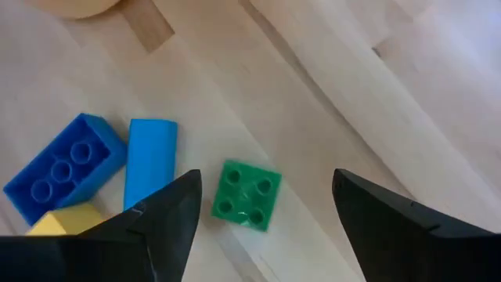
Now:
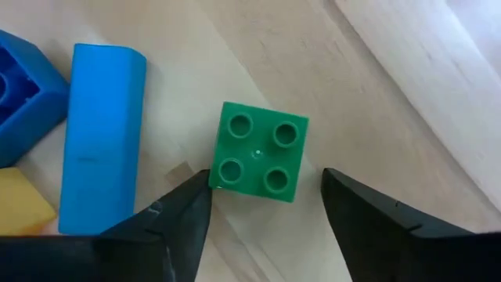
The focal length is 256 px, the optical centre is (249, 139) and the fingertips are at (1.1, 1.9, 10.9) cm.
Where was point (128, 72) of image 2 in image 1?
[165, 137]
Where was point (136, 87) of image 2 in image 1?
[171, 145]
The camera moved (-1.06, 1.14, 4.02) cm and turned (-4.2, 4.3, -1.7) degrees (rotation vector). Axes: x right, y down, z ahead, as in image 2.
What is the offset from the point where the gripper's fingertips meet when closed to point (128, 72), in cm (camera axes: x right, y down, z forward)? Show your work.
Same point in image 1: (165, 137)
Lens distortion: small
With the camera's turn undone = (165, 137) rotated by (4.2, -4.3, 1.7) degrees = (143, 115)
Parallax in y = 115 - 72 = 43 px
Pixels from centre = 115 - 139 = -24 px
Depth = (focal length * move down - pixels from centre * move ahead) / parallax = (256 * 1.14 - (-24) * 4.02) / 43 = (291.84 - (-96.48)) / 43 = 388.32 / 43 = 9.0 cm
Right of the camera = (x - centre x) * depth / focal length = (128 - 249) * 9.0 / 256 = -4.3 cm
Down from the camera = (y - centre y) * depth / focal length = (72 - 139) * 9.0 / 256 = -2.4 cm
Offset = (right, down, depth) - fingertips = (-4.3, -2.4, 9.0) - (1.1, 1.9, 10.9) = (-5.4, -4.3, -1.9) cm
Would closing now pinch that exact spot? no
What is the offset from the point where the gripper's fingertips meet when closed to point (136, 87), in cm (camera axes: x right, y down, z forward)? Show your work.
Same point in image 1: (171, 145)
Lens distortion: small
With the camera's turn undone = (171, 145) rotated by (4.2, -4.3, 1.7) degrees = (149, 123)
Parallax in y = 123 - 87 = 36 px
Pixels from centre = 123 - 139 = -16 px
Depth = (focal length * move down - pixels from centre * move ahead) / parallax = (256 * 1.14 - (-16) * 4.02) / 36 = (291.84 - (-64.32)) / 36 = 356.16 / 36 = 9.9 cm
Right of the camera = (x - centre x) * depth / focal length = (136 - 249) * 9.9 / 256 = -4.4 cm
Down from the camera = (y - centre y) * depth / focal length = (87 - 139) * 9.9 / 256 = -2.0 cm
Offset = (right, down, depth) - fingertips = (-4.4, -2.0, 9.9) - (1.1, 1.9, 10.9) = (-5.5, -3.9, -1.0) cm
Would closing now pinch that exact spot? no
